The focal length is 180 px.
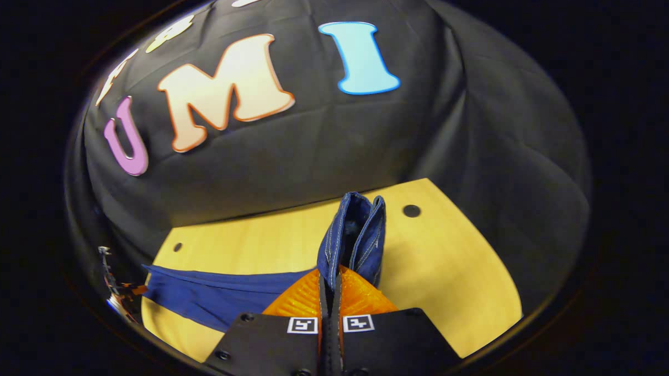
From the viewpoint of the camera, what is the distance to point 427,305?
0.266 metres

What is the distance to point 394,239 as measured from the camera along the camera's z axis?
45.7 centimetres

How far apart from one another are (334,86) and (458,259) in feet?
1.956

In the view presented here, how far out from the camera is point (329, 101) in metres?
0.409

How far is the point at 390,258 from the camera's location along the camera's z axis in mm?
406

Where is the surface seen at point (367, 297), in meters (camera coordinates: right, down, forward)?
(0.021, 0.076, 0.088)

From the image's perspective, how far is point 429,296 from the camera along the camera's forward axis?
283 mm

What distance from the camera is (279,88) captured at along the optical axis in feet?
1.157

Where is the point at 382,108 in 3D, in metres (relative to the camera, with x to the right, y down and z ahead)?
(0.142, -0.263, 0.457)

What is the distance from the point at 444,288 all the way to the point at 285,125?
1.953 feet

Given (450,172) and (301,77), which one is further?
(450,172)

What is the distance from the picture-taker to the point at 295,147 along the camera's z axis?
454mm

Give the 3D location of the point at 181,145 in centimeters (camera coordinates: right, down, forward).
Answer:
(-42.6, -14.1, 34.1)

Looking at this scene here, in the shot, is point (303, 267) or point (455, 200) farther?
point (455, 200)

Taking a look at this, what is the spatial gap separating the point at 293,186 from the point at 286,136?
0.591 ft

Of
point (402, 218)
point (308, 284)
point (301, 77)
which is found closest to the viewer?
point (308, 284)

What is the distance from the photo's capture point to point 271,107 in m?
0.377

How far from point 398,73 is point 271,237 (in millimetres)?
706

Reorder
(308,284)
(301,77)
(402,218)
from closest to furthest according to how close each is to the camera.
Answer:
(308,284) < (301,77) < (402,218)

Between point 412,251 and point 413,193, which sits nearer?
point 412,251

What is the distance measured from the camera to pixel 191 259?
17.96 inches

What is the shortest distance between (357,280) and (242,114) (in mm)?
450

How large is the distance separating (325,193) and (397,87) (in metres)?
0.448
